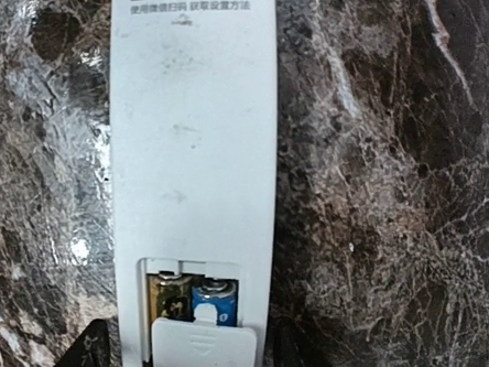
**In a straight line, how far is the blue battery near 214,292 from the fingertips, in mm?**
Estimated at 26 millimetres.

